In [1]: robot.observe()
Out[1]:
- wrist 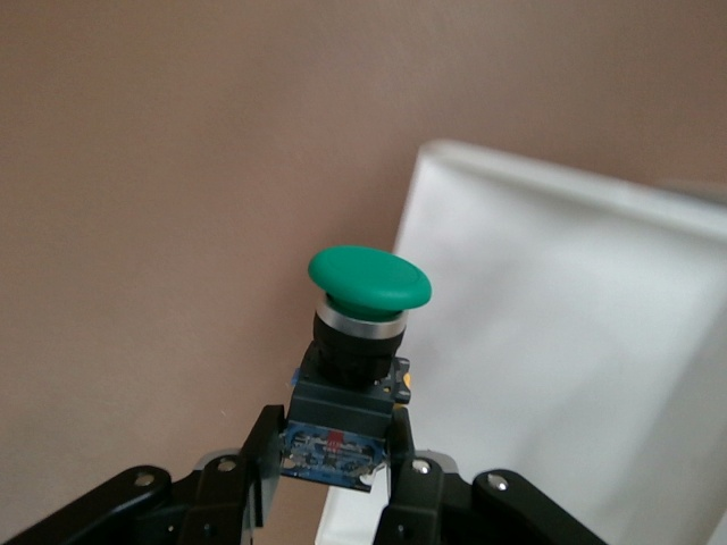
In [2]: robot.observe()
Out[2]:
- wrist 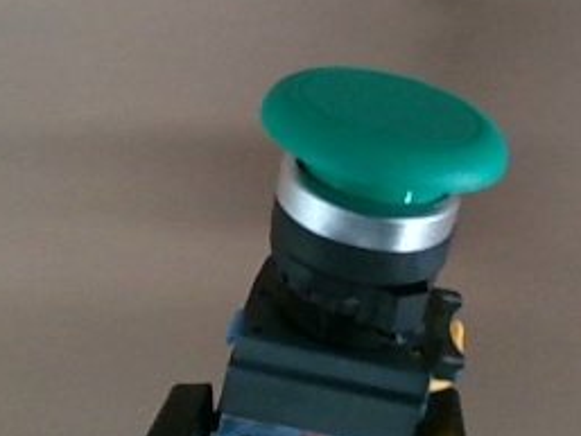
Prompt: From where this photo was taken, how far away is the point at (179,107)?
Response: ~10.6 in

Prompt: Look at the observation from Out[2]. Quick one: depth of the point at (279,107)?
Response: ~5.4 in

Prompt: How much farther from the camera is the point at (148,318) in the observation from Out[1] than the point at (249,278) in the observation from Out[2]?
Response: 2.0 in

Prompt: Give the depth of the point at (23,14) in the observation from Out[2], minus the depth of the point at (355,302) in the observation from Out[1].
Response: 5.4 in

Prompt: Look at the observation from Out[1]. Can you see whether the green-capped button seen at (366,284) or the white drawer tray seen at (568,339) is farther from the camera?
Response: the white drawer tray

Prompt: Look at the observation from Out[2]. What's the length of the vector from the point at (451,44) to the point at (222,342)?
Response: ~5.1 in

